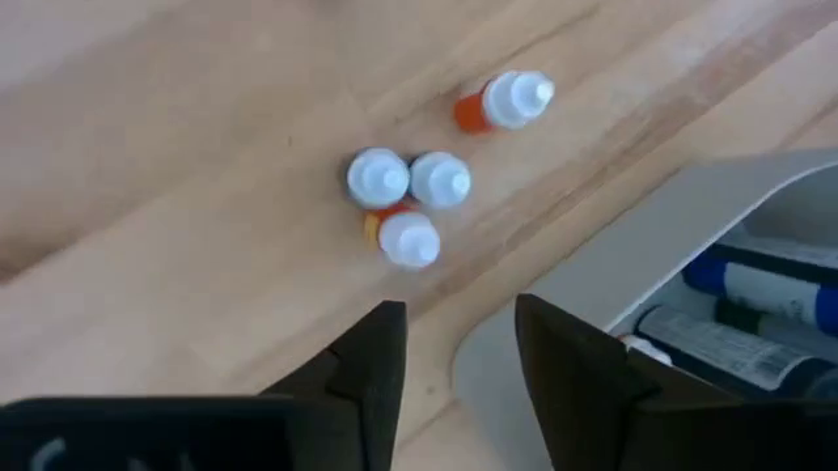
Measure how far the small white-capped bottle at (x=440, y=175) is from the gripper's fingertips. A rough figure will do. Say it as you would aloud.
forty-two millimetres
